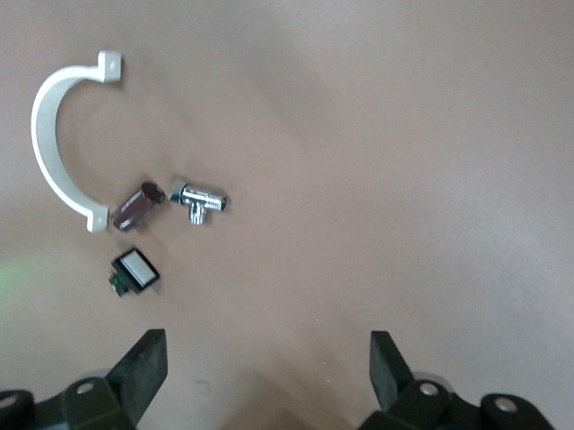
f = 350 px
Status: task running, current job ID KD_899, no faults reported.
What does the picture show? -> It shows four small hardware items on a plain surface, with an open black gripper at the bottom of the view.
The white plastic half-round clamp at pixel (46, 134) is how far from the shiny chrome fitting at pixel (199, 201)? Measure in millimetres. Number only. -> 204
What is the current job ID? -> The current job ID is KD_899.
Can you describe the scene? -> A few small parts lie on a plain beige-grey surface: a white curved bracket, a dark reddish cylinder, a shiny metal T-shaped fitting and a small black part with a pale rectangular face. Two black gripper fingers reach in from the bottom edge, with nothing held between them.
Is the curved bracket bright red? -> No, the curved bracket is white.
